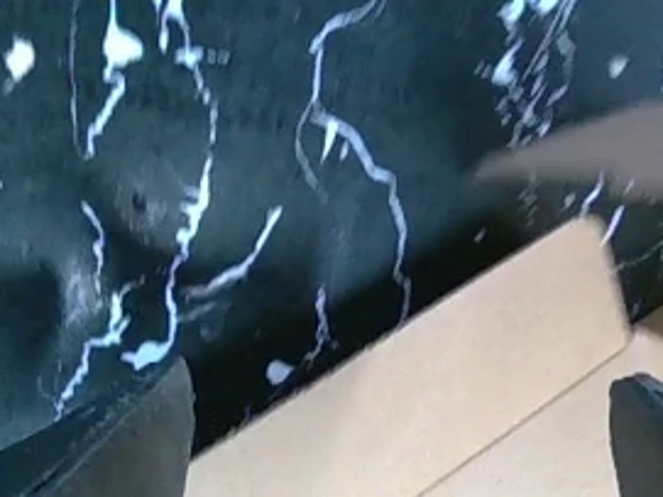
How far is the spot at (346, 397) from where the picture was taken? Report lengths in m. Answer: Around 0.219 m
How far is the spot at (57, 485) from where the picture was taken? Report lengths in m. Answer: Around 0.096 m
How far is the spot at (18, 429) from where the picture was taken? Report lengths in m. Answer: Around 0.210 m
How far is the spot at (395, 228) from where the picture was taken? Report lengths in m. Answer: Around 0.240 m
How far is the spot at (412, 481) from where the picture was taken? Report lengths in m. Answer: Around 0.240 m
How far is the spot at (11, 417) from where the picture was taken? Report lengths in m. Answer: Around 0.210 m
